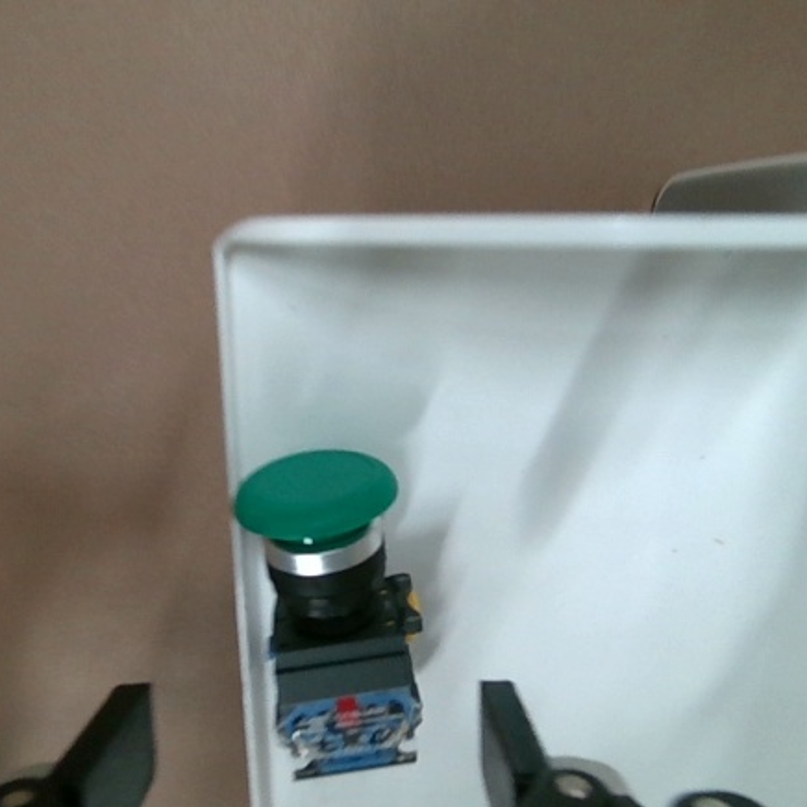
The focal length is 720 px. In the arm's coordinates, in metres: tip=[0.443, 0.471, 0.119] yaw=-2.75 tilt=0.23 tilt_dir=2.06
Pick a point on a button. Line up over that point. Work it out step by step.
Button: pixel (322, 611)
Where the gripper would land: (317, 672)
Gap right in the image ≈ 0.002 m
Gap up in the image ≈ 0.012 m
Image right, in the arm's axes = (cos(yaw), sin(yaw)) = (cos(-2.75), sin(-2.75)) = (-0.924, -0.382)
Image up, in the arm's axes = (-sin(yaw), cos(yaw)) = (0.382, -0.924)
Move = gap right × image right + gap up × image up = 0.002 × (-0.924, -0.382) + 0.012 × (0.382, -0.924) = (0.003, -0.012) m
New position = tip + move = (0.443, 0.471) + (0.003, -0.012) = (0.446, 0.459) m
Length of the move = √(0.003² + (-0.012)²) = 0.012 m
Lined up already (within 0.02 m)? 0.012 < 0.02, so yes
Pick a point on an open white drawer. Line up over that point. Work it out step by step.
Open white drawer: pixel (654, 461)
Where the gripper would land: (317, 672)
Gap right in the image ≈ 0.104 m
Gap up in the image ≈ 0.032 m
Image right, in the arm's axes = (cos(yaw), sin(yaw)) = (cos(-2.75), sin(-2.75)) = (-0.924, -0.382)
Image up, in the arm's axes = (-sin(yaw), cos(yaw)) = (0.382, -0.924)
Move = gap right × image right + gap up × image up = 0.104 × (-0.924, -0.382) + 0.032 × (0.382, -0.924) = (-0.084, -0.069) m
New position = tip + move = (0.443, 0.471) + (-0.084, -0.069) = (0.359, 0.402) m
Length of the move = √((-0.084)² + (-0.069)²) = 0.109 m
Lined up already (within 0.02 m)? 0.109 ≥ 0.02, so no
